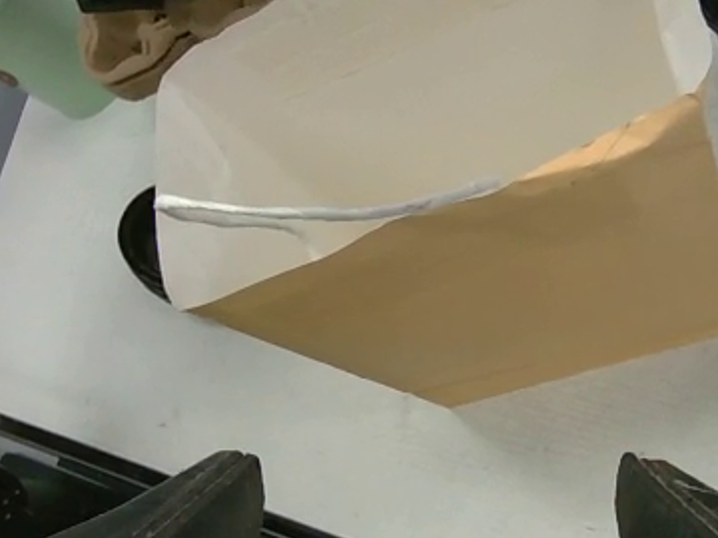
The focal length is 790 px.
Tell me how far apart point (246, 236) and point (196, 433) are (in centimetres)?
36.0

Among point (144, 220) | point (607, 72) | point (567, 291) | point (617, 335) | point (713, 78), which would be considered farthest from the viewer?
point (144, 220)

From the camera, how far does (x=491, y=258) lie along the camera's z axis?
294 mm

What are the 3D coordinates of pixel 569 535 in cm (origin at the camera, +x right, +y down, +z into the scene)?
(13.1, 16.7, 47.0)

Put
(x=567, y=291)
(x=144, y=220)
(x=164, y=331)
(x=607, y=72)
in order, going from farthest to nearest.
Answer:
(x=164, y=331) → (x=144, y=220) → (x=607, y=72) → (x=567, y=291)

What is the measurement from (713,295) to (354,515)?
0.297m

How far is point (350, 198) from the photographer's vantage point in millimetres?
442

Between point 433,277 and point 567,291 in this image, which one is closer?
point 433,277

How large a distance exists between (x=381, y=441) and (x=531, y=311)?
233 mm

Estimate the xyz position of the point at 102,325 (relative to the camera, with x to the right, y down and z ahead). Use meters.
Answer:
(-0.229, 0.053, 0.731)

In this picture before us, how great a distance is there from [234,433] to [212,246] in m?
0.325

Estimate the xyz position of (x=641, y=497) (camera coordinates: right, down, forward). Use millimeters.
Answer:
(48, 39, 127)

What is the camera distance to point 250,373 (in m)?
0.632

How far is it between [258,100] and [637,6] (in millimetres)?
174

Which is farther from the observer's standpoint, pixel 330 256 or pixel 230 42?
pixel 230 42

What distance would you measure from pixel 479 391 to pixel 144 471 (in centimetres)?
31.7

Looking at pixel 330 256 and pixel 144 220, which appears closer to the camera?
pixel 330 256

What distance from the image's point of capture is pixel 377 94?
384 millimetres

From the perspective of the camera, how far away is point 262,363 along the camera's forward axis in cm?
62.8

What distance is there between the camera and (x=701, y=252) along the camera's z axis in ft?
1.076

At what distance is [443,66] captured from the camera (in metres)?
0.370

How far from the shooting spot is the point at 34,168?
2.767 ft

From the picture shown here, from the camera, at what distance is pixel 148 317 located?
70.5 centimetres
